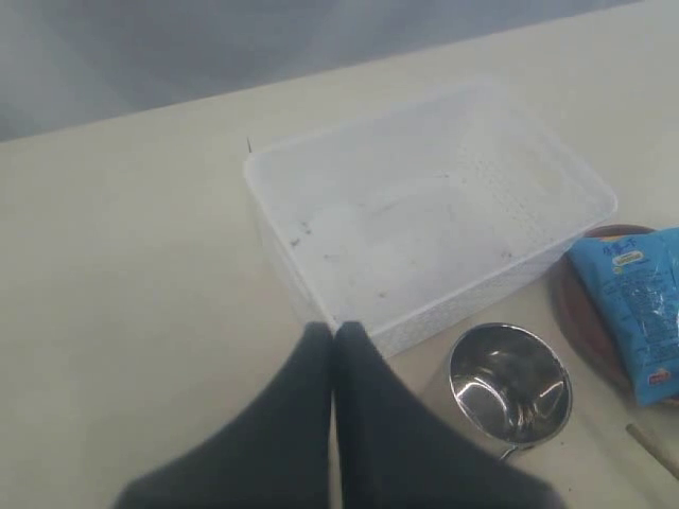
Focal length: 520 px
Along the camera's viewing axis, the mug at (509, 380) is 13 inches out.
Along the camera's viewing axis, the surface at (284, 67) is 22 inches out.
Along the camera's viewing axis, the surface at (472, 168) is 18 inches out.
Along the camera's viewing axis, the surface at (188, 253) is 17 inches out.
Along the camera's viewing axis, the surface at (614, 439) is 13 inches out.
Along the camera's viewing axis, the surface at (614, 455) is 13 inches out.
